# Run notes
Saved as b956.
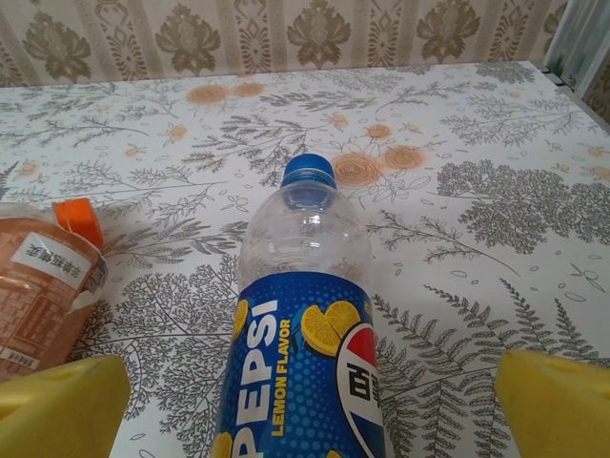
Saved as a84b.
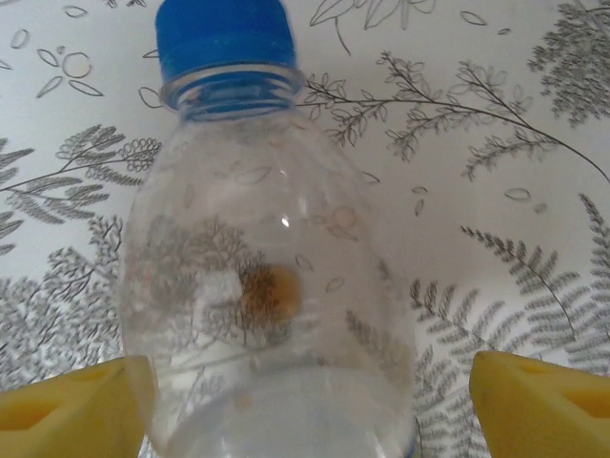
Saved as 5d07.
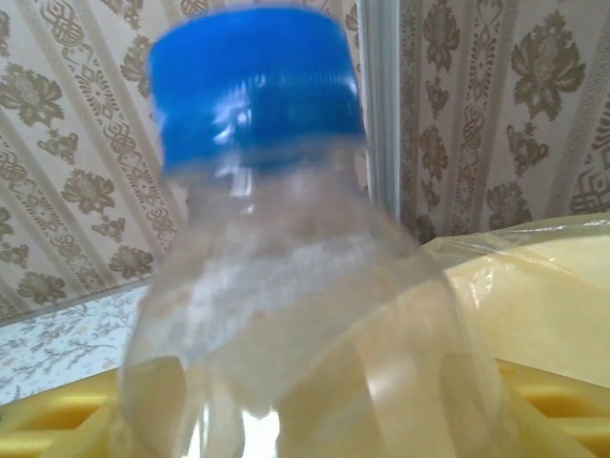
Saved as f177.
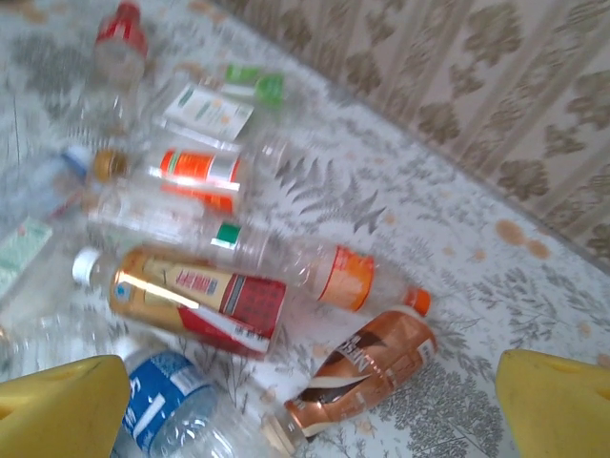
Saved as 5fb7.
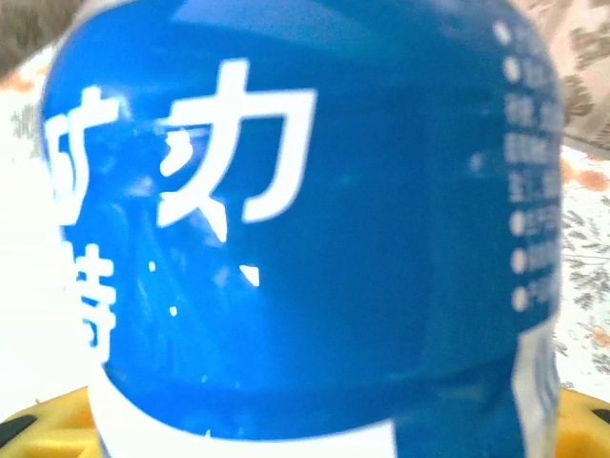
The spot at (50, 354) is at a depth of 357 mm.
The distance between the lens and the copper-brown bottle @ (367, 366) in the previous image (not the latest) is 298 mm.
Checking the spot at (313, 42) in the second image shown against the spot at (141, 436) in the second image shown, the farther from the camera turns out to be the spot at (313, 42) in the second image shown.
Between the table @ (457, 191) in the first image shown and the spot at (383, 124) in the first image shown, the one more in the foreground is the table @ (457, 191) in the first image shown.
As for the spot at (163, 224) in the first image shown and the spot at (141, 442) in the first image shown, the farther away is the spot at (163, 224) in the first image shown.
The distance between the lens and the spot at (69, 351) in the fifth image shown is 357 mm.
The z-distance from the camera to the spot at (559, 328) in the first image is 186 mm.
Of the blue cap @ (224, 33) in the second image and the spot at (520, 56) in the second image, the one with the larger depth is the spot at (520, 56) in the second image.
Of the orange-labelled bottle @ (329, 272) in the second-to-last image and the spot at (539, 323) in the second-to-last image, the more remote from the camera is the spot at (539, 323) in the second-to-last image.
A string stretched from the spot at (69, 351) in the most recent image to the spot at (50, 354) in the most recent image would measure 18 mm.
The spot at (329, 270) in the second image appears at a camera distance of 120 mm.
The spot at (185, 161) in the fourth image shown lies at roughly 375 mm from the camera.
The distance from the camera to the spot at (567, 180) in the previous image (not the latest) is 475 mm.
